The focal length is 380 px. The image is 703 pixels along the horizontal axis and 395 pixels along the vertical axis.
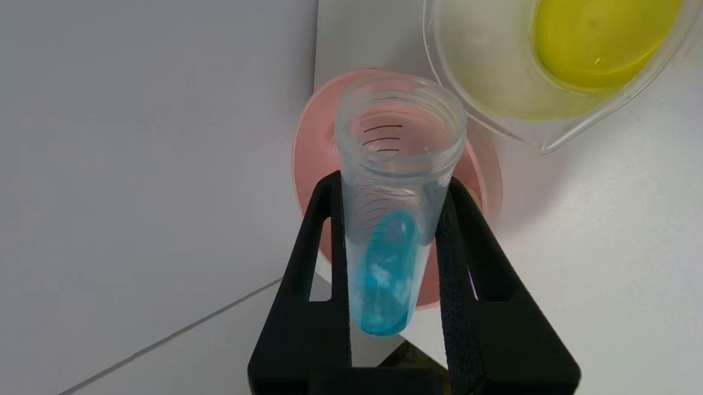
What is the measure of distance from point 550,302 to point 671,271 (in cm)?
7.3

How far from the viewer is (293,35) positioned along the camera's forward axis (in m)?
0.31

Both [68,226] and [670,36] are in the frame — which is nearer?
[670,36]

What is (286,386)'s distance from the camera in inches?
2.61

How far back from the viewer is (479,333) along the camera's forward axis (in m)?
0.07

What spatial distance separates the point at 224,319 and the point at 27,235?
0.19 m

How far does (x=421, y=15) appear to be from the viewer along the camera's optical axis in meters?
0.26

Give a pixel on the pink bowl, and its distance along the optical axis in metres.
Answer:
[311,166], 0.280 metres

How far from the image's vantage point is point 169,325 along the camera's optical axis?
329mm

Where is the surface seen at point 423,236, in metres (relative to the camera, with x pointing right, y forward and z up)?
(0.022, 0.115, -0.012)

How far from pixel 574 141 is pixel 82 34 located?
0.936ft

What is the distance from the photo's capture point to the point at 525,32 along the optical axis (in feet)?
0.70

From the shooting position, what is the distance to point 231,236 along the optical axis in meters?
0.34

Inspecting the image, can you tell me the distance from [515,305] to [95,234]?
0.27 meters

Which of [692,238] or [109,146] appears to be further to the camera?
[109,146]

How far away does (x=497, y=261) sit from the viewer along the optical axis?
0.287ft

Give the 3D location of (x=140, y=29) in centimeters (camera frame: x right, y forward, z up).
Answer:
(-12.6, 22.6, 10.1)

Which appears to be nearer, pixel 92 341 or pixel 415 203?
pixel 415 203
